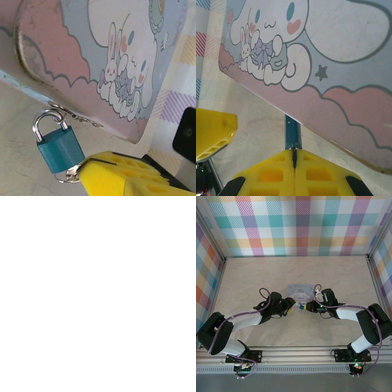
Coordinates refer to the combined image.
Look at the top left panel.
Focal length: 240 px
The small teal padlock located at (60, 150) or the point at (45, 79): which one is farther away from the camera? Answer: the small teal padlock located at (60, 150)
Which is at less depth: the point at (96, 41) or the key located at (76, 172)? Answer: the point at (96, 41)
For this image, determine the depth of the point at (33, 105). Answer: 18.7 centimetres
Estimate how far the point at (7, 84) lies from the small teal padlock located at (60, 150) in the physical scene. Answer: 5.8 centimetres
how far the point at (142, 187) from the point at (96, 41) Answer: 5.8 centimetres
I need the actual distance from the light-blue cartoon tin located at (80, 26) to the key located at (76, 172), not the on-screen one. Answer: 10.6 centimetres
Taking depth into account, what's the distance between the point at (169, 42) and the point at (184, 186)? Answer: 11.0 centimetres
